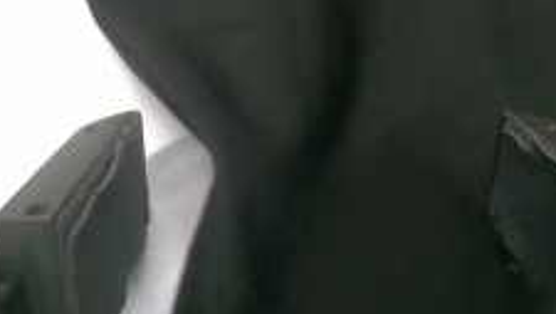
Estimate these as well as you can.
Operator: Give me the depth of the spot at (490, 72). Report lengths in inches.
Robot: approx. 5.4 inches
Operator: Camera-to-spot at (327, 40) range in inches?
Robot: approx. 5.0 inches
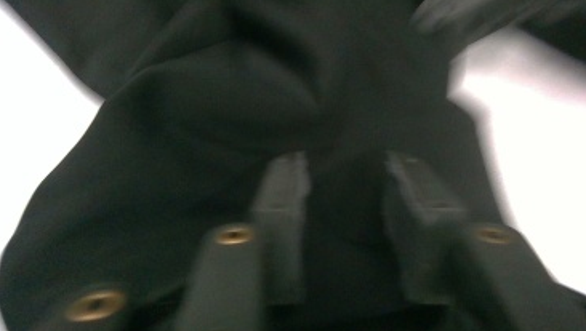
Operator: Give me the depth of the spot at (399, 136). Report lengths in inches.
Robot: approx. 4.9 inches
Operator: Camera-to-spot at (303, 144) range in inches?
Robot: approx. 4.5 inches
